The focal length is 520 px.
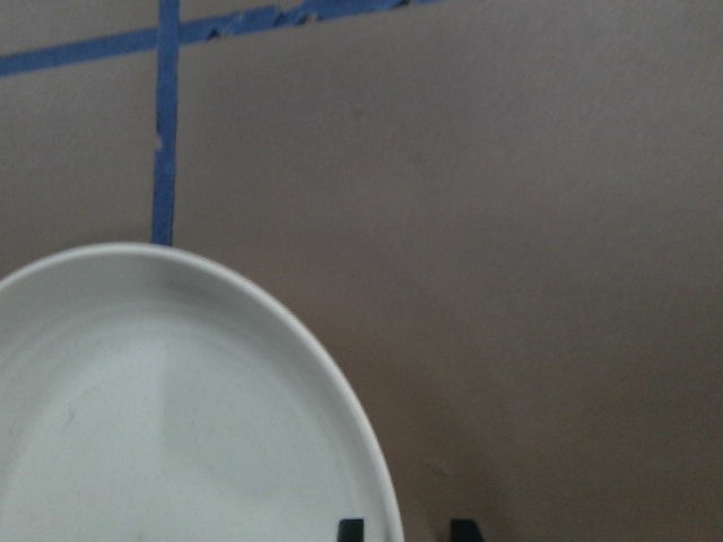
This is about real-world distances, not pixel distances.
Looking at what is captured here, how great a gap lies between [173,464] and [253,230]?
9.1cm

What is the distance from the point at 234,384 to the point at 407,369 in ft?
0.21

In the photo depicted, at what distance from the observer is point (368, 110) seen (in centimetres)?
18.7

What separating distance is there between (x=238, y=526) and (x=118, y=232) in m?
0.12

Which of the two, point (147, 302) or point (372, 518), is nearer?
point (372, 518)

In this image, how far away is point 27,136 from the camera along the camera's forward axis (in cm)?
22.6

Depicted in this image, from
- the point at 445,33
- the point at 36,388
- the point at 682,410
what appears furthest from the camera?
the point at 36,388

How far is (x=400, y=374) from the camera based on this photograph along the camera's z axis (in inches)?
6.90

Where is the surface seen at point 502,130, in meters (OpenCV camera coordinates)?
(0.047, -0.046, 0.175)

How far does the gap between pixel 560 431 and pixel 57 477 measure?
18.8 cm

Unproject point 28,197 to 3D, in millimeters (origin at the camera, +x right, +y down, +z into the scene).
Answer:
(-143, -31, 223)

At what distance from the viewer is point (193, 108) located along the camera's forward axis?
205 millimetres

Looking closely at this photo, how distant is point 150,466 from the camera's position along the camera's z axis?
0.634 ft

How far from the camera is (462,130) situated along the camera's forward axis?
0.18 meters

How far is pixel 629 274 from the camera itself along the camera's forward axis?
0.529 feet

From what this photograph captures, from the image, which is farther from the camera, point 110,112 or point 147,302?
point 110,112

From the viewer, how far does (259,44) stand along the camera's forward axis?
0.655 feet

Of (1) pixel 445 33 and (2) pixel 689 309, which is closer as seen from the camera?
(2) pixel 689 309

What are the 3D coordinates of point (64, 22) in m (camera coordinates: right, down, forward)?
(-0.129, -0.107, 0.225)

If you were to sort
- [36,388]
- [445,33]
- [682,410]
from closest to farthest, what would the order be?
[682,410] < [445,33] < [36,388]

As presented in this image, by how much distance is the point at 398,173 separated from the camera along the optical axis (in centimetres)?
18.2

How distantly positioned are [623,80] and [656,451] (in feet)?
0.38
